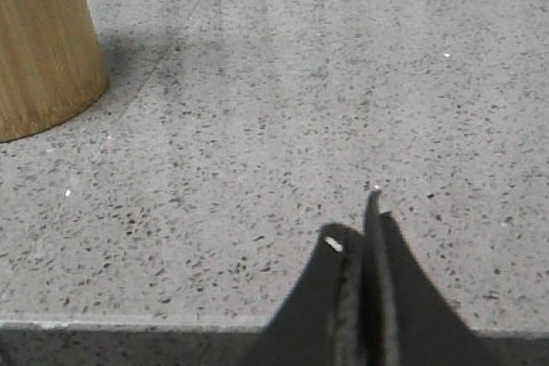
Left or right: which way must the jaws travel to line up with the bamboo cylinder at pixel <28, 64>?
left
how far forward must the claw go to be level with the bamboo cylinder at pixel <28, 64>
144 mm
